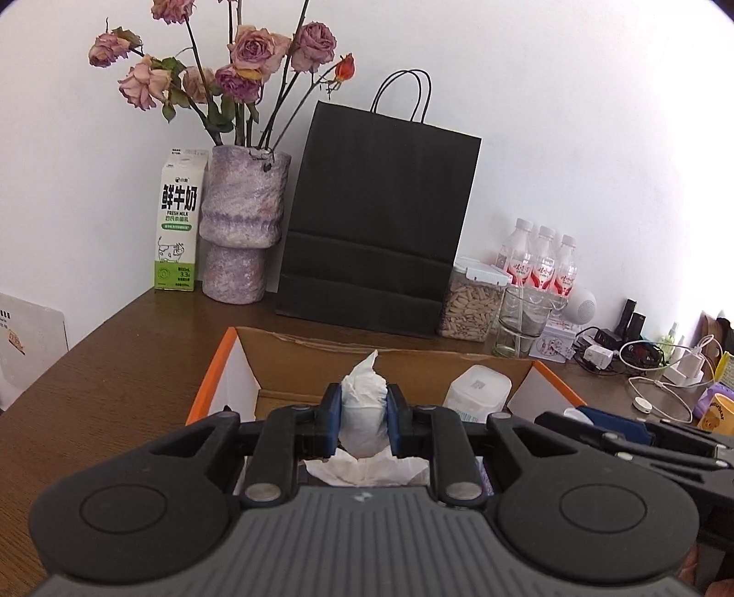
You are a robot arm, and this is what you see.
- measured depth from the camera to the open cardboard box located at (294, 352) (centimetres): 30.4
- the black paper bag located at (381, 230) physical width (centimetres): 24.9
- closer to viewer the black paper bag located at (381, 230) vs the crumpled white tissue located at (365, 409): crumpled white tissue
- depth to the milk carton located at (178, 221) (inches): 18.4
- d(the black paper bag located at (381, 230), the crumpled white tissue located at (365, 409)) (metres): 0.395
